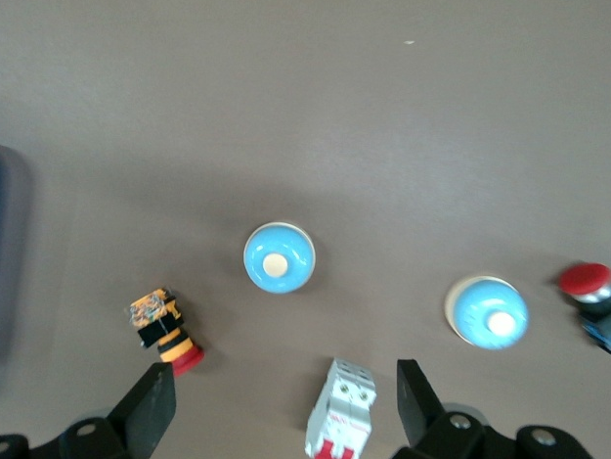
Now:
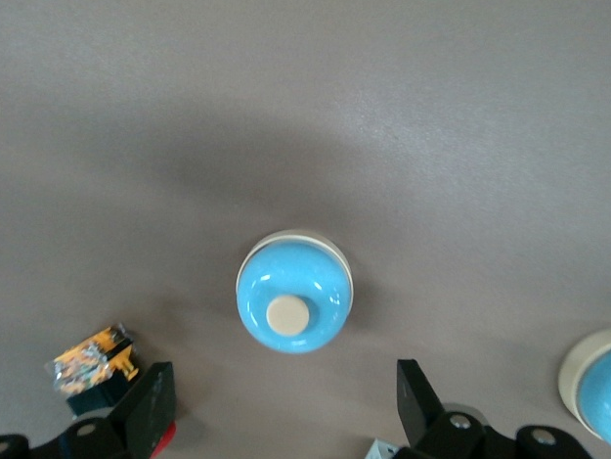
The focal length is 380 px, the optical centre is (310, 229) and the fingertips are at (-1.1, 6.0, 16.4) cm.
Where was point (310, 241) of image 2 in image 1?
[288, 226]
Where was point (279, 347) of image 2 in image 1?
[269, 289]
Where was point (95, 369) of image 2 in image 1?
[156, 310]
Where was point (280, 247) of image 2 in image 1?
[269, 229]
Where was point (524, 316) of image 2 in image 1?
[421, 268]
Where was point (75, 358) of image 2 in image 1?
[143, 303]
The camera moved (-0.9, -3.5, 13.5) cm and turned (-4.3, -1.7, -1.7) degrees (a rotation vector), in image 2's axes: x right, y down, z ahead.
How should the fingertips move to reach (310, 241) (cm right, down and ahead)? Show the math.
Same point in image 1: (288, 226)
Lens distortion: small
Without the rotation = (288, 226) rotated by (4.3, 1.7, 1.7) degrees = (300, 197)
Shift in y = 197 - 241 = -44 px
Pixels from centre = 197 - 229 = -32 px
Depth = (focal length * move down - pixels from centre * move ahead) / shift = (380 * (-3.5) - (-32) * 13.5) / (-44) = (-1330 - (-432)) / (-44) = -898 / (-44) = 20.4 cm
Right of the camera = (x - centre x) * depth / focal length = (310 - 310) * 20.4 / 380 = 0.0 cm
Down from the camera = (y - centre y) * depth / focal length = (241 - 229) * 20.4 / 380 = 0.6 cm
Offset = (right, down, depth) - fingertips = (0.0, 0.6, 20.4) - (-1.1, 6.0, 16.4) = (1.1, -5.4, 4.0) cm
Is that point where the fingertips would close? no
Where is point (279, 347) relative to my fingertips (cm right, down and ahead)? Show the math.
Same point in image 1: (269, 289)
Lens distortion: small
Without the rotation = (269, 289) rotated by (4.3, 1.7, 1.7) degrees = (279, 259)
Shift in y = 259 - 347 = -88 px
Pixels from centre = 259 - 229 = 30 px
Depth = (focal length * move down - pixels from centre * move ahead) / shift = (380 * (-3.5) - 30 * 13.5) / (-88) = (-1330 - 405) / (-88) = -1735 / (-88) = 19.7 cm
Right of the camera = (x - centre x) * depth / focal length = (279 - 310) * 19.7 / 380 = -1.6 cm
Down from the camera = (y - centre y) * depth / focal length = (347 - 229) * 19.7 / 380 = 6.1 cm
Offset = (right, down, depth) - fingertips = (-1.6, 6.1, 19.7) - (-1.1, 6.0, 16.4) = (-0.5, 0.1, 3.3) cm
Is that point where the fingertips would close? no
